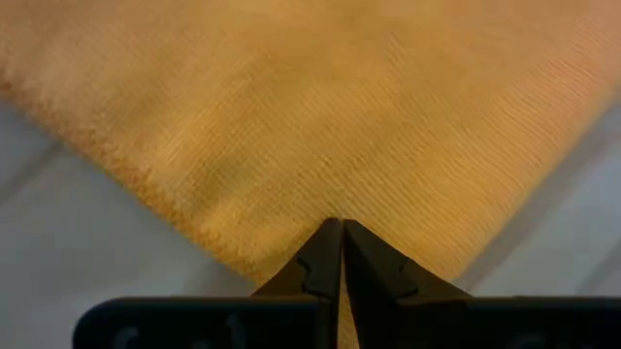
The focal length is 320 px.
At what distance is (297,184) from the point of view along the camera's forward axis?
0.339 ft

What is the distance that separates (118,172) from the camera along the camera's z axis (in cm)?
9.1

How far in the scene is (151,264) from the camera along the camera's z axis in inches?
3.82

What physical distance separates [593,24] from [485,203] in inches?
3.19

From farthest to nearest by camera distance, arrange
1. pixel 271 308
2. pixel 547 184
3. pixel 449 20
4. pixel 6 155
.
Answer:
pixel 547 184, pixel 449 20, pixel 6 155, pixel 271 308

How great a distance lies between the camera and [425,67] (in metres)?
0.111

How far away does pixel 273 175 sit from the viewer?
0.102 meters

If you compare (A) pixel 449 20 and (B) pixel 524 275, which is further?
(B) pixel 524 275

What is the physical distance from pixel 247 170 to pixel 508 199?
0.100 meters

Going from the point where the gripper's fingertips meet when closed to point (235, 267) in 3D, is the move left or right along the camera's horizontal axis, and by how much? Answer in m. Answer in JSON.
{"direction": "left", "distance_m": 0.035}

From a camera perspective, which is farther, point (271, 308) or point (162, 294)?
point (162, 294)

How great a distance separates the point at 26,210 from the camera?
8.6 centimetres

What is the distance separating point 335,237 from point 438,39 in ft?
0.261

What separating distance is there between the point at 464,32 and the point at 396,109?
38 millimetres

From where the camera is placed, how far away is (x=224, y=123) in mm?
97

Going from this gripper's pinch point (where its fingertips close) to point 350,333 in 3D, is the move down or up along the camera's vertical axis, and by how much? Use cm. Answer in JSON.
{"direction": "down", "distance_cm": 3.5}

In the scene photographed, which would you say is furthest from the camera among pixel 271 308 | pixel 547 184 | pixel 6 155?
pixel 547 184

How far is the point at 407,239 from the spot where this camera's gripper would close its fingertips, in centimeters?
2.4

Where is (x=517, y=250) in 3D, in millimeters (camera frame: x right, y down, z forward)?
(88, 31, 133)

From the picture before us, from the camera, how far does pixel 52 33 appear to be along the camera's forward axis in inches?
3.31

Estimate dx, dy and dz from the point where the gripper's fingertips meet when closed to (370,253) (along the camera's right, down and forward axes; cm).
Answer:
(0.4, 0.0, -3.2)

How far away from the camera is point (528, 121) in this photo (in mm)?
120

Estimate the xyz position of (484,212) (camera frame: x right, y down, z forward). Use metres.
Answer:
(0.065, 0.014, 0.119)

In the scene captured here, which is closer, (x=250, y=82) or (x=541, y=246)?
(x=250, y=82)

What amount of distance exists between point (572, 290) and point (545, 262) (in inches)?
0.98

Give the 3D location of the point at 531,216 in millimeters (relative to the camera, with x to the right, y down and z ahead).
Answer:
(93, 17, 132)
